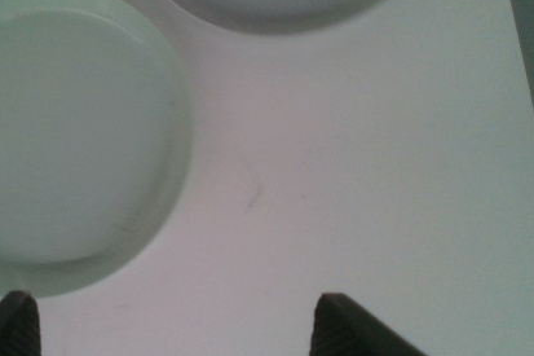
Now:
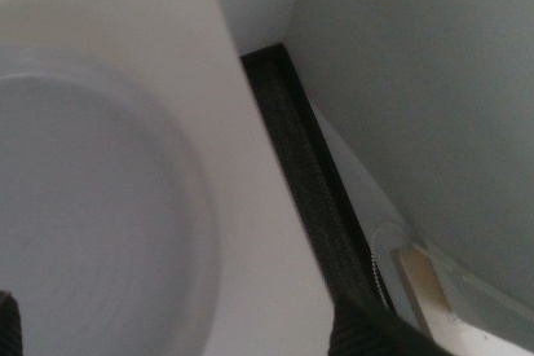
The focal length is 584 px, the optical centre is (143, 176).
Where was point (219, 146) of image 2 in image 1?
out of view
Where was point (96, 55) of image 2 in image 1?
out of view
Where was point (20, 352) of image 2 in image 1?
on the gripper
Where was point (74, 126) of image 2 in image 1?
out of view
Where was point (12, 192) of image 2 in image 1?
out of view
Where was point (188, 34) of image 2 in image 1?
out of view
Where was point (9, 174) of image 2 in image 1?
out of view
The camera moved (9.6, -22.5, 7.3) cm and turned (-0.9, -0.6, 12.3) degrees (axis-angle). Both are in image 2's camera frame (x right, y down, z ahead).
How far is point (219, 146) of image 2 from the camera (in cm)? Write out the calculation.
Match in image 1: out of view, so can't triangulate
Depth ~ 26.7 cm
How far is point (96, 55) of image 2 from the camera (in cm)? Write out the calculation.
Match in image 1: out of view, so can't triangulate
Depth ~ 28.0 cm
